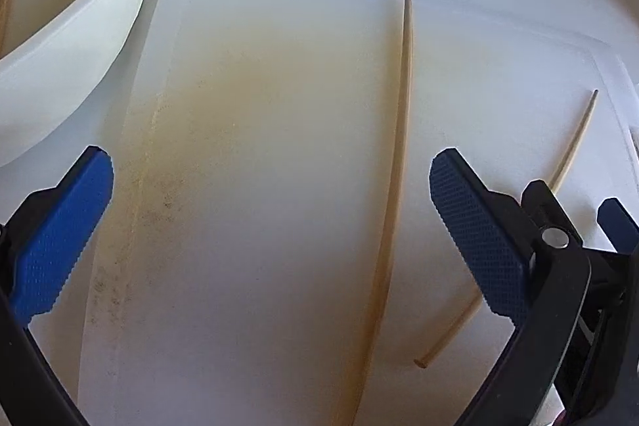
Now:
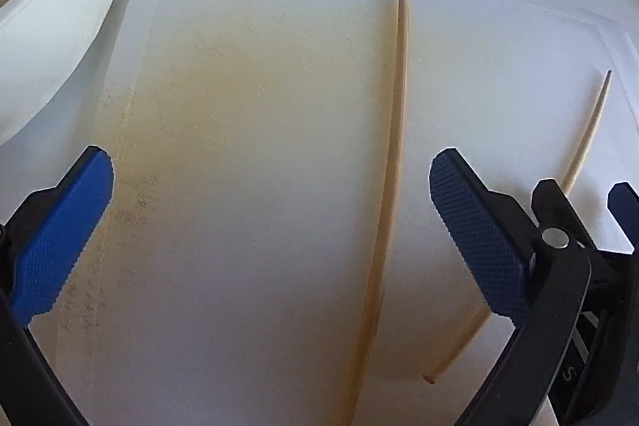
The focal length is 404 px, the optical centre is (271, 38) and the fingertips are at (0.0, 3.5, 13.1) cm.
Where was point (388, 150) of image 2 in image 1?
[392, 158]
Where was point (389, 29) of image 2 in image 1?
[395, 49]
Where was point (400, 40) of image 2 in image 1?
[405, 60]
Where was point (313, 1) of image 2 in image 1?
[325, 22]
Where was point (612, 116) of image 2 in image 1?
[600, 133]
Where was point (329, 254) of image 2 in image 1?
[336, 252]
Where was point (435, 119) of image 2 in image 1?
[436, 120]
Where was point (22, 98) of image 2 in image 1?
[53, 104]
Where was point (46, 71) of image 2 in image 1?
[78, 80]
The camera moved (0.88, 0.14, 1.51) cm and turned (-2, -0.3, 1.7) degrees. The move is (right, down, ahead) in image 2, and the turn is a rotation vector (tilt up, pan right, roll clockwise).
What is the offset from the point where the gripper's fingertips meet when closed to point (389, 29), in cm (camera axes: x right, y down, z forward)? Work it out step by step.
Same point in image 1: (395, 49)
Lens distortion: small
With the camera's turn undone = (395, 49) rotated by (2, 0.3, -1.7) degrees = (397, 31)
Parallax in x = 397 - 389 = 8 px, too small to triangulate
Depth: about 20.2 cm
Right of the camera: about 6.1 cm
Down from the camera: about -0.5 cm
From the fingertips = (right, down, depth) - fingertips = (6.1, -0.5, 20.2) - (0.0, 3.5, 13.1) = (6.1, -4.0, 7.1) cm
Between the fingers? no
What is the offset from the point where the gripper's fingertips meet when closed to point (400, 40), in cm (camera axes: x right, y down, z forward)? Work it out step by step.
Same point in image 1: (405, 60)
Lens distortion: small
With the camera's turn undone = (405, 60) rotated by (2, 0.3, -1.7) degrees = (408, 42)
Parallax in x = 408 - 400 = 8 px, too small to triangulate
Depth: about 19.7 cm
Right of the camera: about 6.5 cm
Down from the camera: about 0.1 cm
From the fingertips = (right, down, depth) - fingertips = (6.5, 0.1, 19.7) - (0.0, 3.5, 13.1) = (6.5, -3.4, 6.6) cm
Between the fingers? no
